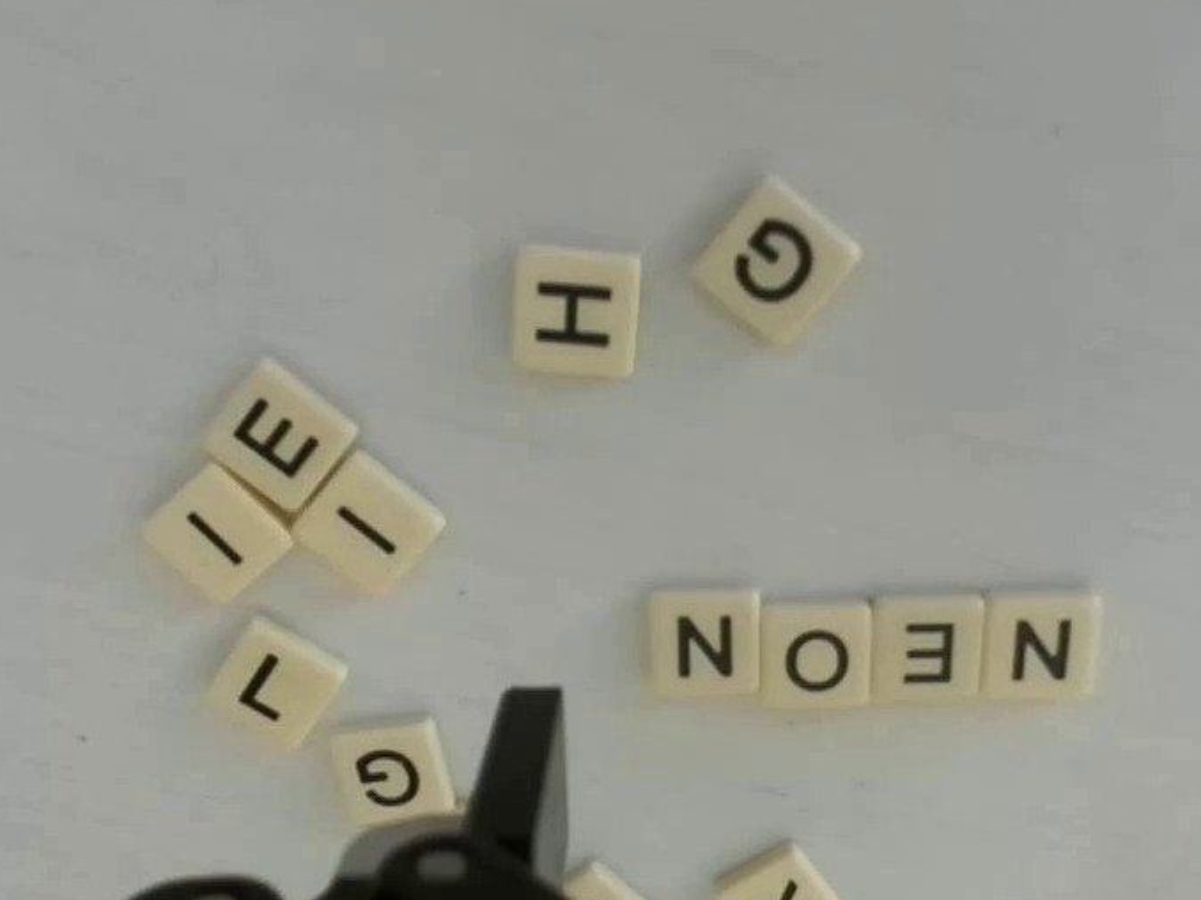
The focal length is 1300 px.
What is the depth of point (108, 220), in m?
0.194
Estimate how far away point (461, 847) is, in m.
0.117
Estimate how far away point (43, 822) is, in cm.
23.8
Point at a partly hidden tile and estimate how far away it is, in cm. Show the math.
Pixel: (215, 528)
Edge pixels: (175, 492), (258, 575)
Span in the image = √((258 - 175)² + (575 - 492)²) = 117 px
Real span ≈ 1.8 cm
Distance = focal length × real span / span in the image = 1300 × 1.8 / 117 = 20.0 cm
